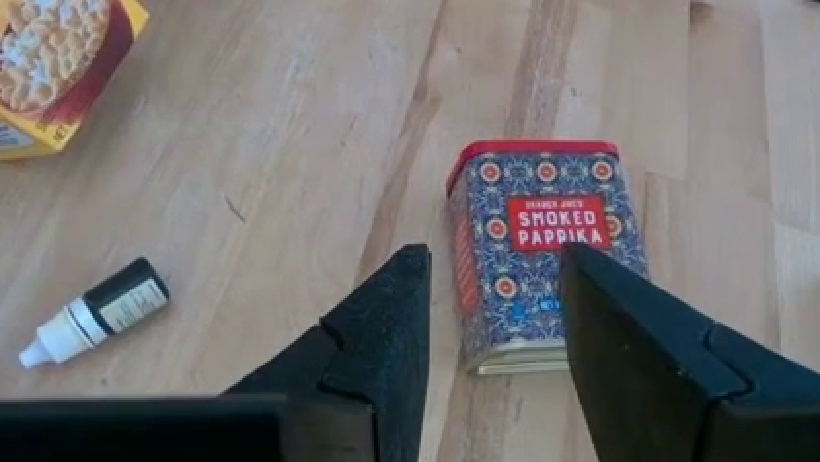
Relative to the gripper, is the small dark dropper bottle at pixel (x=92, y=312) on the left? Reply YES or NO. YES
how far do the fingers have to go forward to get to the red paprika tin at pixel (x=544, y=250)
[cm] It's 10.7 cm.
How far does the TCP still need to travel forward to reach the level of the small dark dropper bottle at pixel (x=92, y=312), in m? 0.084 m more.
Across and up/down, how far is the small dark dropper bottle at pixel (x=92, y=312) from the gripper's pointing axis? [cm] The in-plane displacement from the gripper axis to the small dark dropper bottle at pixel (x=92, y=312) amounts to 12.5 cm to the left and 6.7 cm down.
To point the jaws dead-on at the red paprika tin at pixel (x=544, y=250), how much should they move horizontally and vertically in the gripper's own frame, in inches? To center the red paprika tin at pixel (x=544, y=250) on the tool axis, the gripper moves 1.2 in to the right and 2.2 in down.
